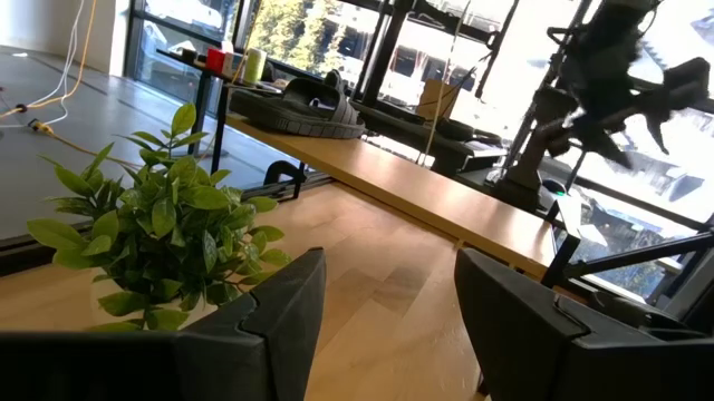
The distance between the lens and the spot at 428,67 is seven feet.
The spot at 367,25 is at a depth of ten feet.
The estimated distance from the spot at 367,25 to the spot at 304,291 is ten feet.
Looking through the camera, the spot at 305,27 is about ten feet away.
